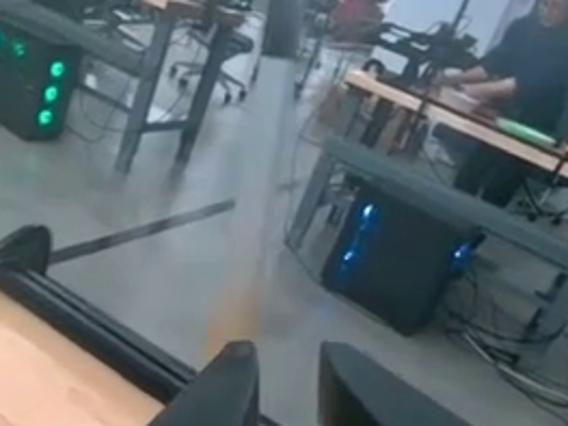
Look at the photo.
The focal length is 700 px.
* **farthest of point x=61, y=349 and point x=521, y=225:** Point x=521, y=225.
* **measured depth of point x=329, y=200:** 3.2 metres.
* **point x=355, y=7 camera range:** 3.9 metres.
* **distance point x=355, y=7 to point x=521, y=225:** 1.6 metres.
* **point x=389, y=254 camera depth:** 2.8 metres.
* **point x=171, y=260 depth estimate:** 2.7 metres.
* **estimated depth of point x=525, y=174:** 3.2 metres.
